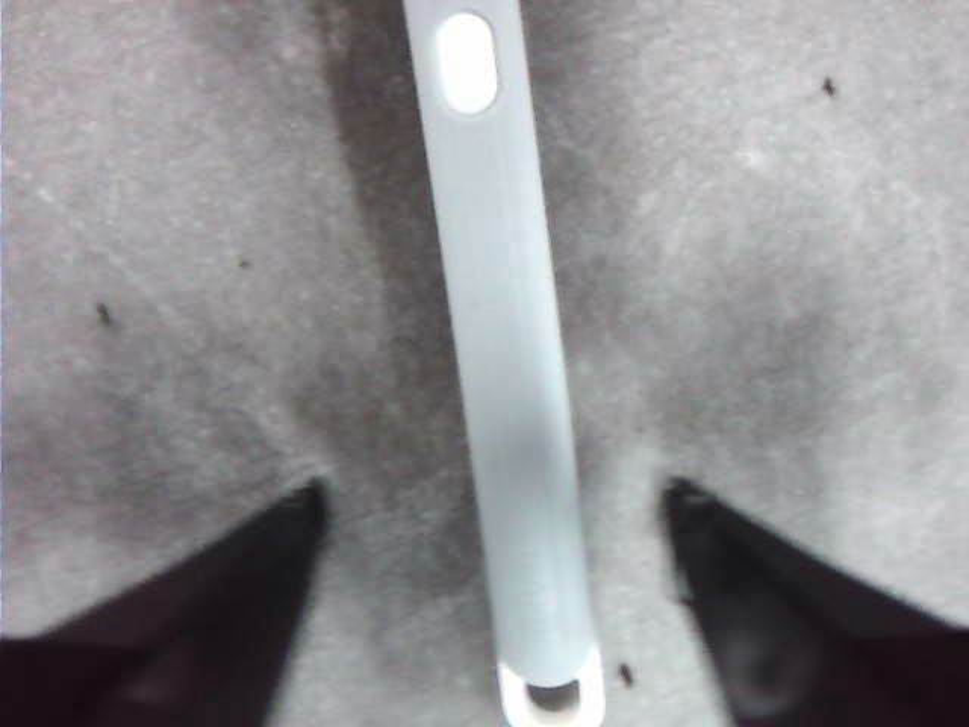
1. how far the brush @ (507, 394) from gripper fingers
approximately 2.6 cm
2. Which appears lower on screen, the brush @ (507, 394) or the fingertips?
the fingertips
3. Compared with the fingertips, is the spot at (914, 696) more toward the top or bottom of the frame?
bottom
